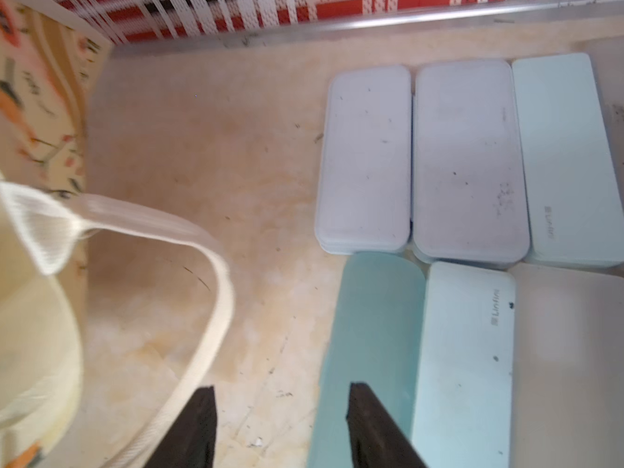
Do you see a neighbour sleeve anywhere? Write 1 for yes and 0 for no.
0

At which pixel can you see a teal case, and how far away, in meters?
(371, 327), 0.29 meters

